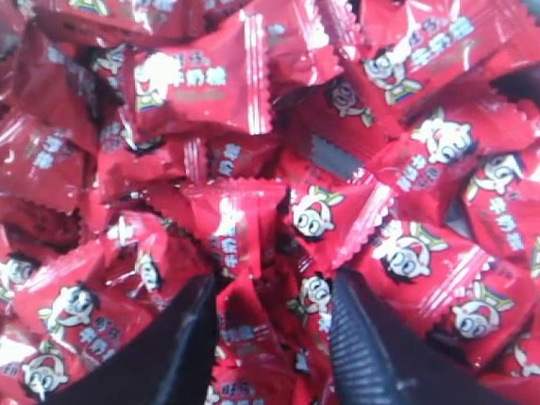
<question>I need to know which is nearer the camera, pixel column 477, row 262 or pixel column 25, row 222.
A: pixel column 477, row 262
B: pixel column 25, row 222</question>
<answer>A: pixel column 477, row 262</answer>
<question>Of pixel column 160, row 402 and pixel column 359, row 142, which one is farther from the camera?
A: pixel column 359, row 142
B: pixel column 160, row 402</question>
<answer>A: pixel column 359, row 142</answer>
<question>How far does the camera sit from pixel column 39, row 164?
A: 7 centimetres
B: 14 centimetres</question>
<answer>B: 14 centimetres</answer>
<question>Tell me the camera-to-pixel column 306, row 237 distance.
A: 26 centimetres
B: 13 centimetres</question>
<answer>B: 13 centimetres</answer>
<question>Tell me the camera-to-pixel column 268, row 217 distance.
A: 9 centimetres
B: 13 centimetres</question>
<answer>B: 13 centimetres</answer>
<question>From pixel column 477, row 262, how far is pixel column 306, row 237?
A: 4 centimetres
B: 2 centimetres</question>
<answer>A: 4 centimetres</answer>
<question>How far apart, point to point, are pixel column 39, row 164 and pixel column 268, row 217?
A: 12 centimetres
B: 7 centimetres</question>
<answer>B: 7 centimetres</answer>
